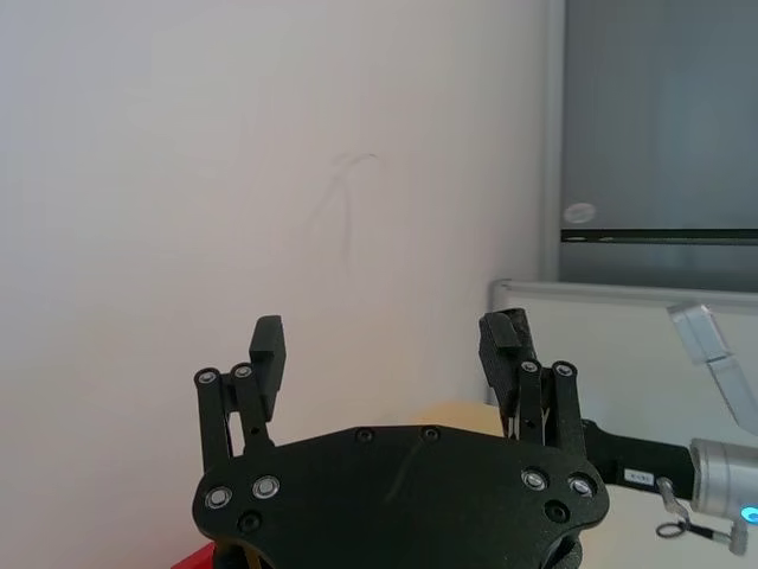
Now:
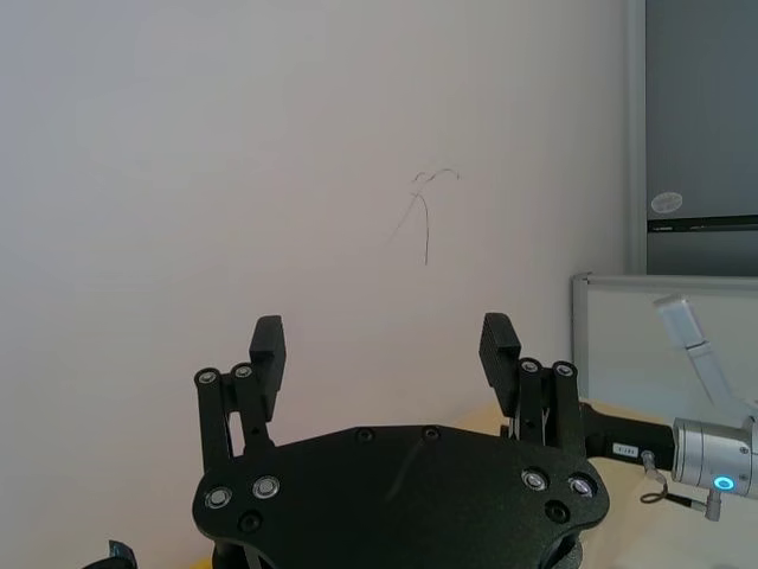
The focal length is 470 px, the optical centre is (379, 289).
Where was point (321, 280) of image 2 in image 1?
[218, 271]
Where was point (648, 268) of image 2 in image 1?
[560, 277]
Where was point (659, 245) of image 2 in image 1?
[570, 255]
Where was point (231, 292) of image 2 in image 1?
[91, 280]
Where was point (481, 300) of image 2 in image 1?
[402, 303]
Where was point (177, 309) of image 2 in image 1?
[2, 301]
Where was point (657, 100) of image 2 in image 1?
[574, 111]
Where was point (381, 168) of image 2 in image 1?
[298, 143]
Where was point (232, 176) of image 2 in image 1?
[98, 125]
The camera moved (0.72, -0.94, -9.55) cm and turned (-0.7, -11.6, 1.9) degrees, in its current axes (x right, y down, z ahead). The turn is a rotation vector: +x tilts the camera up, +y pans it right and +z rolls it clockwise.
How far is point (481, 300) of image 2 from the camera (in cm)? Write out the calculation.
Match in image 1: (402, 303)
Lens distortion: small
Without the rotation = (402, 303) rotated by (0.7, 11.6, -1.9) degrees = (500, 295)
Disparity in x = 500 - 481 = 19 px
Pixels from centre = 500 - 379 = 121 px
Depth = (focal length * move right - pixels from centre * move ahead) / disparity = (470 * 0.72 - 121 * (-9.55)) / 19 = (338.4 - (-1155.55)) / 19 = 1493.95 / 19 = 78.6 cm
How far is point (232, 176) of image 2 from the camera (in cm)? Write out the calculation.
Match in image 1: (98, 125)
Lens distortion: small
Without the rotation = (98, 125) rotated by (0.7, 11.6, -1.9) degrees = (209, 141)
Disparity in y = 141 - 176 = -35 px
Pixels from centre = 141 - 289 = -148 px
Depth = (focal length * move down - pixels from centre * move ahead) / disparity = (470 * (-0.94) - (-148) * (-9.55)) / (-35) = (-441.8 - 1413.4) / (-35) = -1855.2 / (-35) = 53.0 cm
